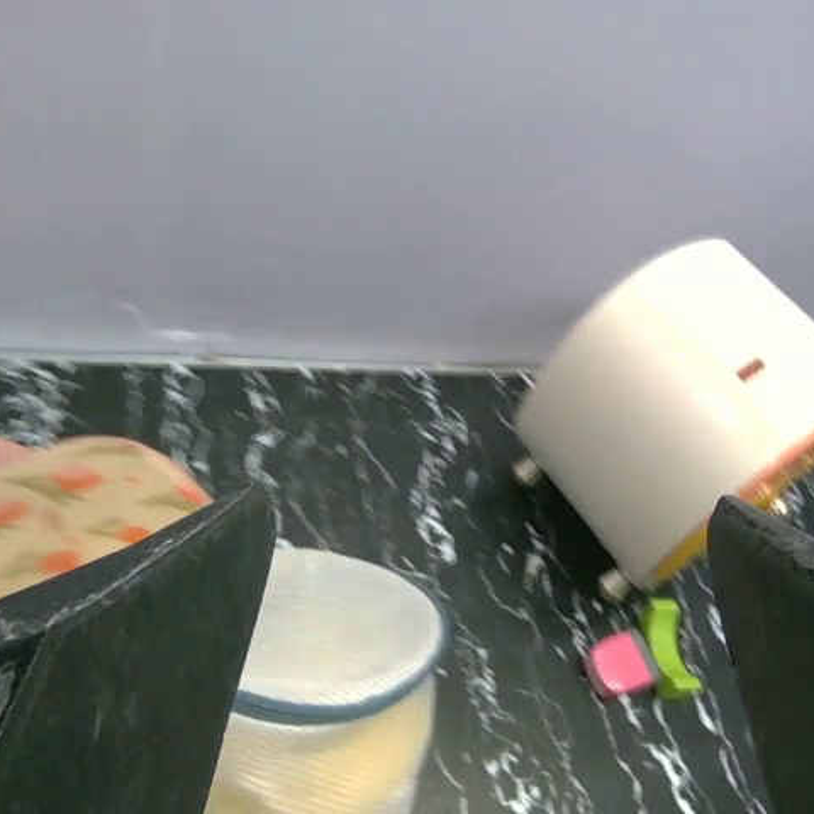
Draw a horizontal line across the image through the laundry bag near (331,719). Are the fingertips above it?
Yes
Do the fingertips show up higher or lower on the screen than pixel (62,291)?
Lower
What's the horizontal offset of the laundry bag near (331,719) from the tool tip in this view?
Left by 7.6 centimeters
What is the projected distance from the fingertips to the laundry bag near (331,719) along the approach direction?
2.9 centimeters
